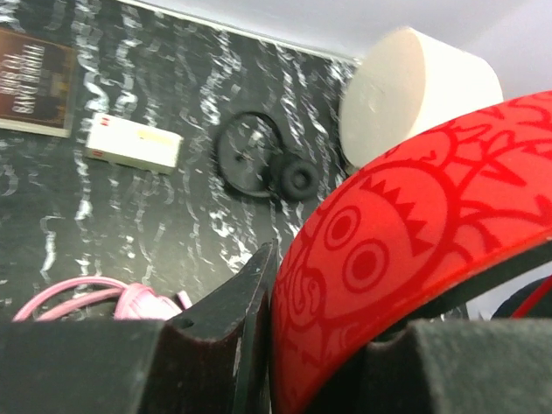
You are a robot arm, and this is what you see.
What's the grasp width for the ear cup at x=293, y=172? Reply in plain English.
That'd be about 7.8 cm.
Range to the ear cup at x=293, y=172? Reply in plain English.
The depth is 59.8 cm.
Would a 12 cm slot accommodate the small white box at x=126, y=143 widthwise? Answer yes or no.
Yes.
